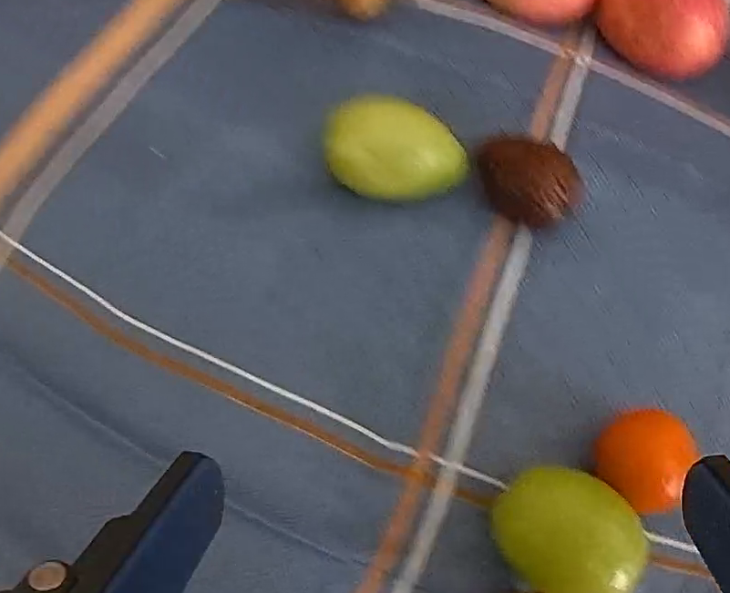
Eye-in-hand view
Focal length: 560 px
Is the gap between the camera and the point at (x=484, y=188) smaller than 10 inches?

Yes.

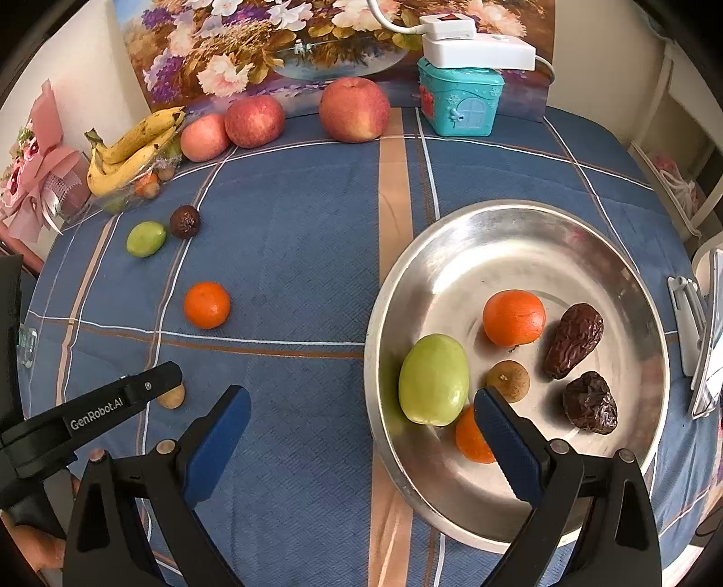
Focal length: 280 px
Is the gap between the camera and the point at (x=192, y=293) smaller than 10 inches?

Yes.

